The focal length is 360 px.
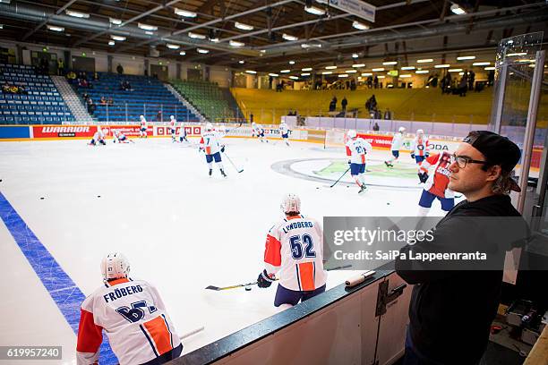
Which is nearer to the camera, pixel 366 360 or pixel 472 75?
pixel 366 360

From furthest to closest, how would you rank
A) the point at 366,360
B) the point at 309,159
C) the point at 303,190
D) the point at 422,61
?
the point at 422,61
the point at 309,159
the point at 303,190
the point at 366,360

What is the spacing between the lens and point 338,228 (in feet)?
15.9

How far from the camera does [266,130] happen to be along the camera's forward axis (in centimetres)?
2431

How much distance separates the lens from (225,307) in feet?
11.0

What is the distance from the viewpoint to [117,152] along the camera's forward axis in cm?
1476

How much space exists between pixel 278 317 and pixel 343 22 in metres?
19.7

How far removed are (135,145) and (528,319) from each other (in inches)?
699

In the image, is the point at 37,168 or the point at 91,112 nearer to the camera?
the point at 37,168

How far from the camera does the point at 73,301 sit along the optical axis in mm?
3396

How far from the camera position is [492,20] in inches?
551

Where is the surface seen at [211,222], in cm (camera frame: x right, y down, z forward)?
(-102, 65, 598)

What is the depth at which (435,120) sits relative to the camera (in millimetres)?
19391

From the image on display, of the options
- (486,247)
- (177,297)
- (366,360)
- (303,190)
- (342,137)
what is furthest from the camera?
(342,137)

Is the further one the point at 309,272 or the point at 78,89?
the point at 78,89

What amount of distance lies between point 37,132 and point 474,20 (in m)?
20.7

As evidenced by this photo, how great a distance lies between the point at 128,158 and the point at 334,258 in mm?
10909

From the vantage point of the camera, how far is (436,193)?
213 inches

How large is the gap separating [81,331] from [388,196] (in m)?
7.38

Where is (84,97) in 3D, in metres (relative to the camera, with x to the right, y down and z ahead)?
(-11.70, -5.28, 22.53)

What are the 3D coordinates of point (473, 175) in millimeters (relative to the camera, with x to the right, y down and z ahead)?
(656, -22, 1201)

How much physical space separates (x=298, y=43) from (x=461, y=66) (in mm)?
13004

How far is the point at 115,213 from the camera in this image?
20.8 ft
